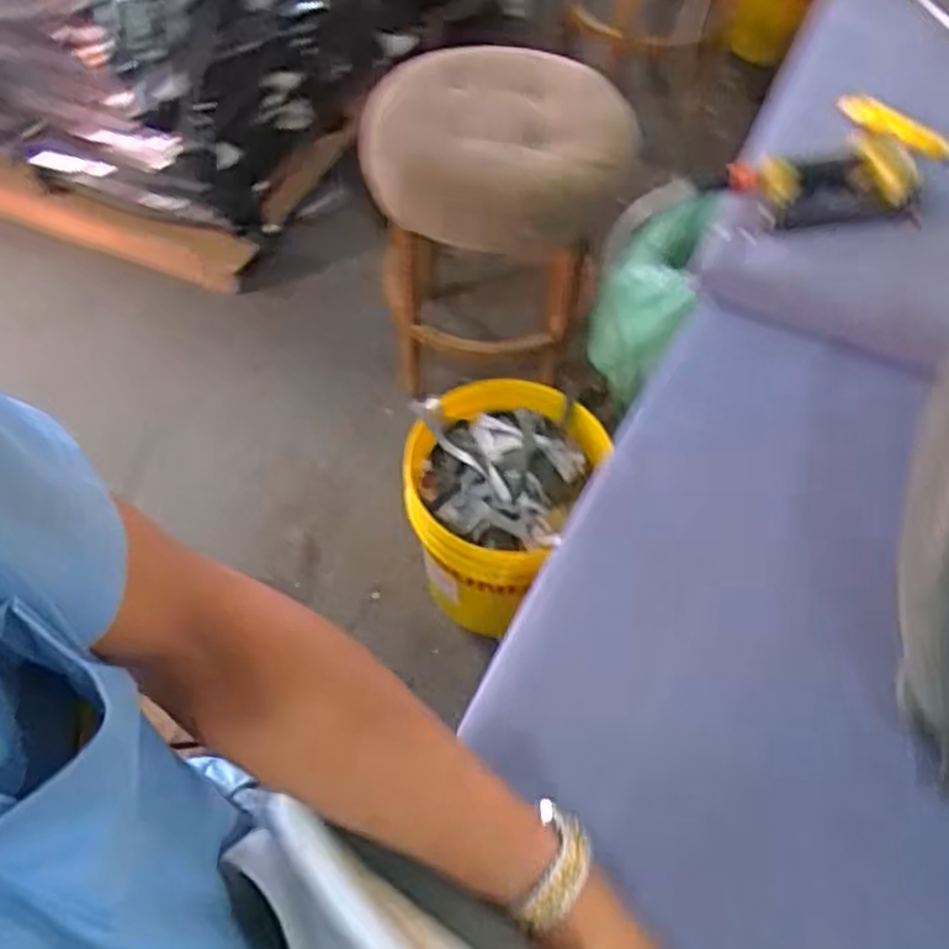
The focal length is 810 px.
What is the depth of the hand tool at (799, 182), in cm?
95.5
